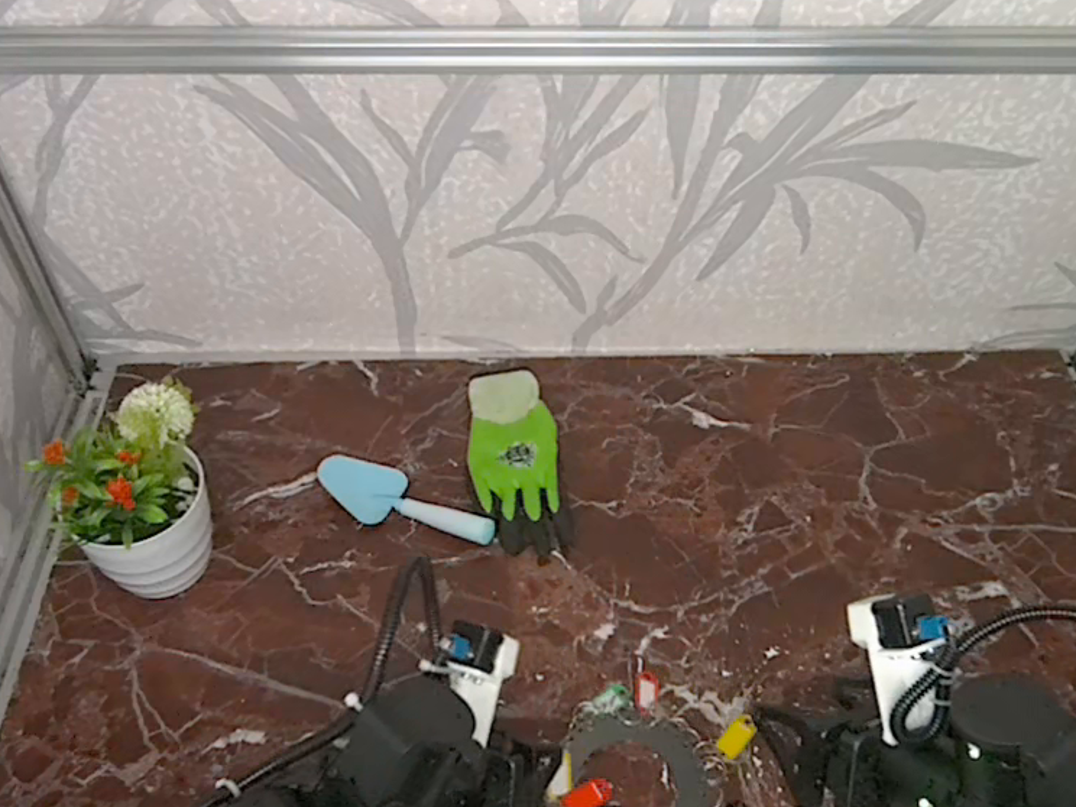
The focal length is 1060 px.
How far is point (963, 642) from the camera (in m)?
0.66
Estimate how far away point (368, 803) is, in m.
0.62
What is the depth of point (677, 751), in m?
0.93
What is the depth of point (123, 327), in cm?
123.4
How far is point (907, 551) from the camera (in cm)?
107.0
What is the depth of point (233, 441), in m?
1.16
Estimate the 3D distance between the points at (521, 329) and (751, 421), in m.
0.29
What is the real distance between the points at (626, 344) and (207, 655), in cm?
58.5
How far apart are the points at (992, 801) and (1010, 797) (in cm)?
1.4
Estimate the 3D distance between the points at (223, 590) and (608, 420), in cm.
44.4
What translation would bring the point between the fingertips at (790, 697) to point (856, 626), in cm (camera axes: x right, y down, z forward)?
2.5, -6.5, -8.0
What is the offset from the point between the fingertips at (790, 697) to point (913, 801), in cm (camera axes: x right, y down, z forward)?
4.9, 3.8, -11.6
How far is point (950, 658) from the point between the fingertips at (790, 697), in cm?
14.8
